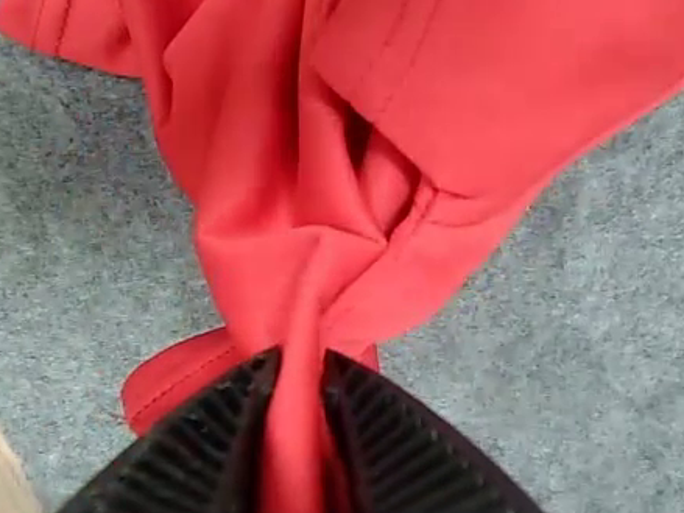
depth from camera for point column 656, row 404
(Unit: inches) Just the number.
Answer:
10.2
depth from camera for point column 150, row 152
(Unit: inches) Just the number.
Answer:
8.4
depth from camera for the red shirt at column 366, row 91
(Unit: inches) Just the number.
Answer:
5.5
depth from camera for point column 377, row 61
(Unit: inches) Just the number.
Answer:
5.4
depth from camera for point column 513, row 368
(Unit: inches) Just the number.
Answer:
9.8
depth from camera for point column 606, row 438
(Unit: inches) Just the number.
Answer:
10.4
